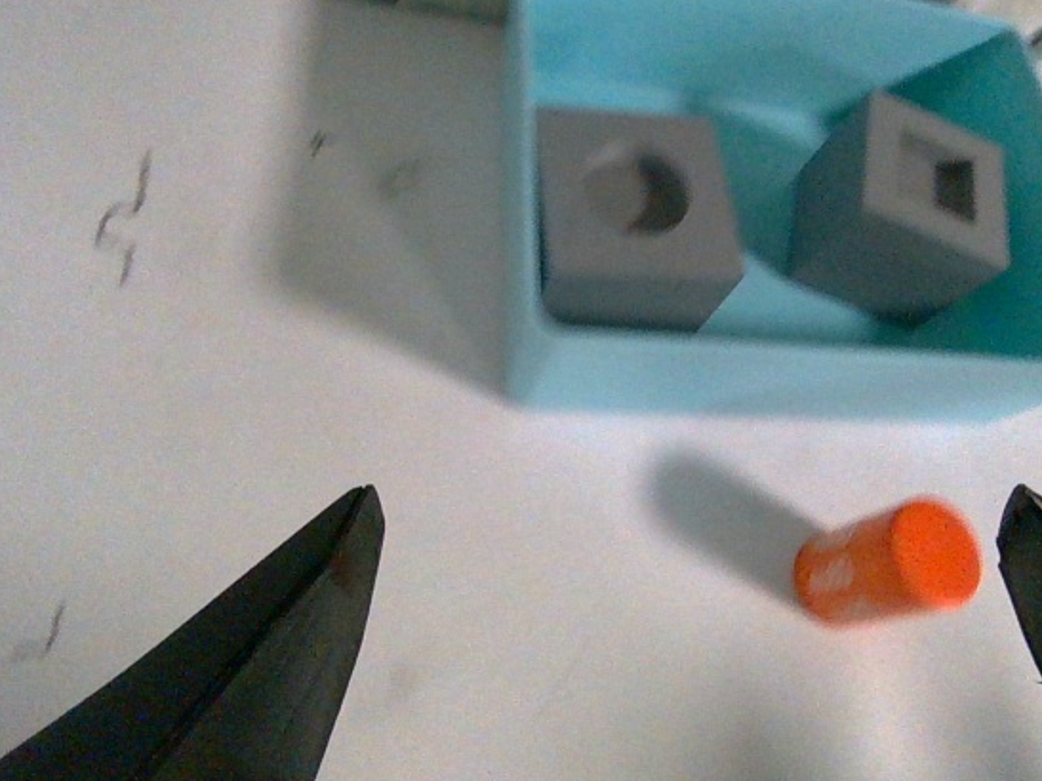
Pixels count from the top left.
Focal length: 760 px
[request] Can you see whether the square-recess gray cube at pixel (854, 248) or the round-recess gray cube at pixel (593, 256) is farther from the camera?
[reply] square-recess gray cube
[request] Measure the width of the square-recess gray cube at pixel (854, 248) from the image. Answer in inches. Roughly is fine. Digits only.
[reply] 5
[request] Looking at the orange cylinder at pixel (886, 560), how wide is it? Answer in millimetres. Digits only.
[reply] 42
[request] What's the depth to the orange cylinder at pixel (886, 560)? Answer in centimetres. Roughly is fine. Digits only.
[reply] 31
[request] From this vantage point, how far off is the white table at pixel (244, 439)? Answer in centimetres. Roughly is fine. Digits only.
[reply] 33
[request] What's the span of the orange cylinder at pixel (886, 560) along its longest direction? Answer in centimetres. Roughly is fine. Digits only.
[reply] 9
